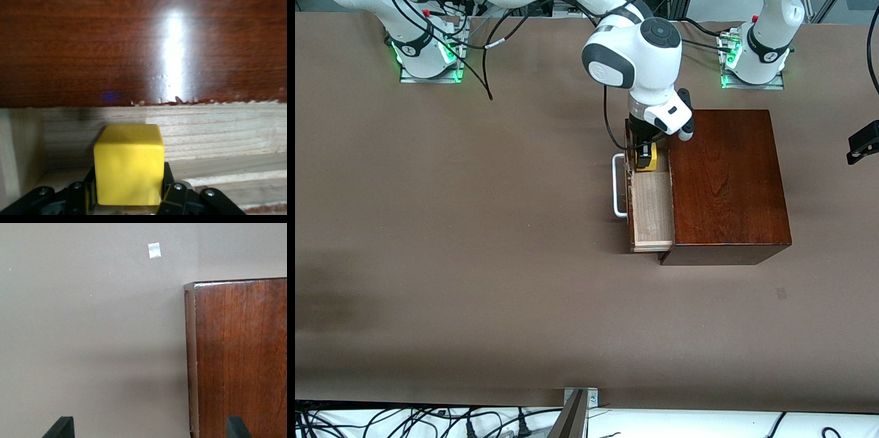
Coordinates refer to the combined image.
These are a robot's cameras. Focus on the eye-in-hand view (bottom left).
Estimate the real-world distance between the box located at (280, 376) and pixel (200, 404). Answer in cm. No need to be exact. 12
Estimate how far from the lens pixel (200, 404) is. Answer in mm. 371
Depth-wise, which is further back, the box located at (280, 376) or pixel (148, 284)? pixel (148, 284)
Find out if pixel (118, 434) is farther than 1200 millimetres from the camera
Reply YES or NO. NO.
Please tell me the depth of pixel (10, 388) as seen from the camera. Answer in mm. 621
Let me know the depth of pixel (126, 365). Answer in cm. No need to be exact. 59
